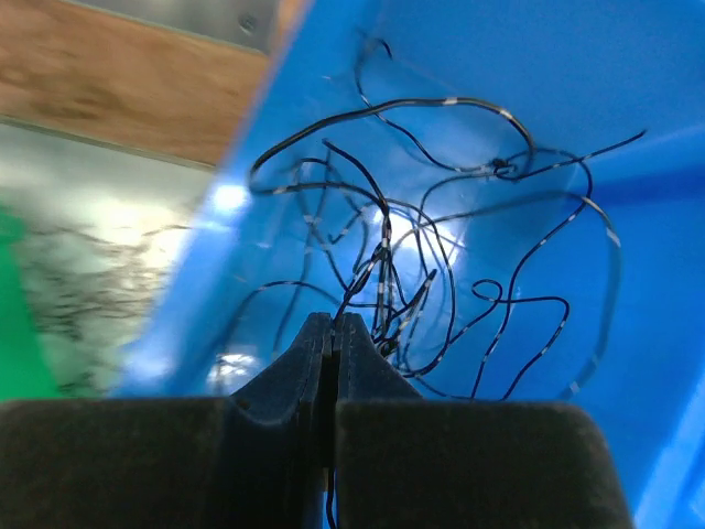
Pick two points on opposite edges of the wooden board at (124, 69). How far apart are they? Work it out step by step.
Real size ≈ 5.8 cm
Opposite edges: (106, 140), (137, 22)
Size in pixels = √((137 - 106)² + (140 - 22)²) = 122 px
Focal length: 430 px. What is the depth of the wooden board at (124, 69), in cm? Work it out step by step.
Distance = focal length × real size / size in pixels = 430 × 5.8 / 122 = 20.4 cm
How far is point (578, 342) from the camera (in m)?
0.170
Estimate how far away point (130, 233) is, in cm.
20.9
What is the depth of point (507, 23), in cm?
15.8
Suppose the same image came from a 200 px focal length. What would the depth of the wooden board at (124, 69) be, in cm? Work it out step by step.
Distance = focal length × real size / size in pixels = 200 × 5.8 / 122 = 9.5 cm
